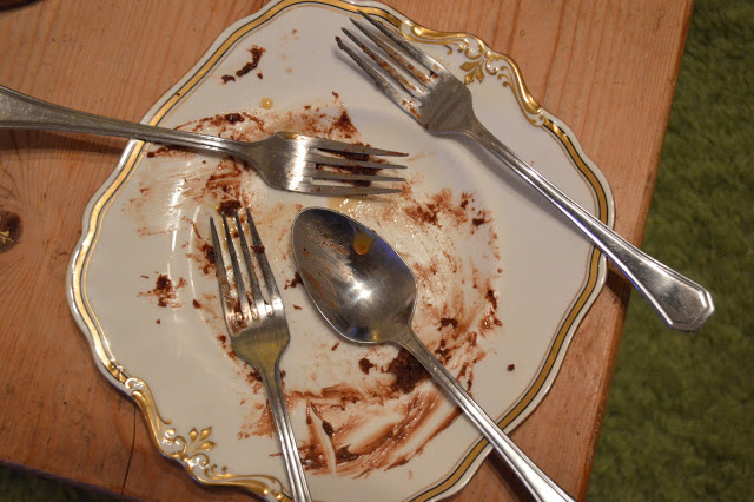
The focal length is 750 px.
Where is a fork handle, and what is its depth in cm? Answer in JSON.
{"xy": [624, 255], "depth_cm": 28.3}
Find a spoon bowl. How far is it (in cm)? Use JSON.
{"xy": [354, 277], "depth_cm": 30.5}
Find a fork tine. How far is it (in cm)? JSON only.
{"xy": [250, 269], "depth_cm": 29.8}
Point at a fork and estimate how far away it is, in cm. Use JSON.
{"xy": [460, 119], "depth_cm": 30.4}
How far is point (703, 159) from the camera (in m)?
0.402
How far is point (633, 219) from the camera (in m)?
0.308
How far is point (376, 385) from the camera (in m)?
0.300
